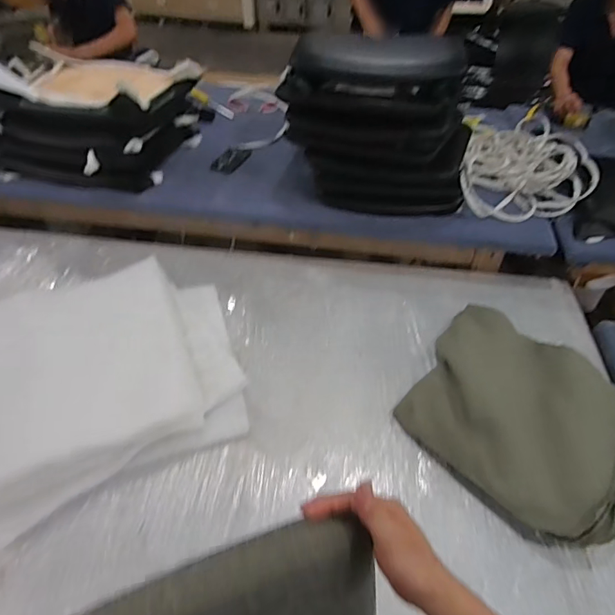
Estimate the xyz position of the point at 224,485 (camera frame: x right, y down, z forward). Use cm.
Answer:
(-16.3, 35.5, 86.9)

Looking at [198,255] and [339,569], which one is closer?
[339,569]

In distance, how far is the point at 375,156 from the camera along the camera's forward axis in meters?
1.234

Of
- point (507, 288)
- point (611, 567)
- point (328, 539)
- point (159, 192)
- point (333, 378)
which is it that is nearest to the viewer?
point (328, 539)

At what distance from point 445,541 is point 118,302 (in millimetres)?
924

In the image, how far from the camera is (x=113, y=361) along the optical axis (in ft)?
3.347

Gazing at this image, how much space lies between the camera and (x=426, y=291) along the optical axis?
4.244ft

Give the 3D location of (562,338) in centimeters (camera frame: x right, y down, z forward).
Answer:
(68.8, 8.5, 114.5)

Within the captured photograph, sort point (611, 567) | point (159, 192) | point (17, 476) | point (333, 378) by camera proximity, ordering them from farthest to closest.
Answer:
point (159, 192), point (333, 378), point (17, 476), point (611, 567)

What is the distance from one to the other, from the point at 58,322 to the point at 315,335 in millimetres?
617

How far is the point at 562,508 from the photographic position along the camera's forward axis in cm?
73.4

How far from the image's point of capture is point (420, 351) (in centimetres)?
110.4

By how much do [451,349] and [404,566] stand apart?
0.683 m

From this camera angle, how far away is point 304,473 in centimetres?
88.5

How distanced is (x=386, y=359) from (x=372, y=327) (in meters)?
0.115

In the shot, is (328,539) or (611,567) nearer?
(328,539)

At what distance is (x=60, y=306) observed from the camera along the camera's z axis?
3.789ft

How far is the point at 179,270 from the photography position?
1.299 m

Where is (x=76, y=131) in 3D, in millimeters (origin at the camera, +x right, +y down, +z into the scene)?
(-637, -486, 1326)

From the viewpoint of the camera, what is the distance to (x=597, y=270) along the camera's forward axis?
4.061 feet

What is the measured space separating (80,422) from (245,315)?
45.3cm

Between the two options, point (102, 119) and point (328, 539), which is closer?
point (328, 539)

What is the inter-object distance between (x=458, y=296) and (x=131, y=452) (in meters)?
0.944
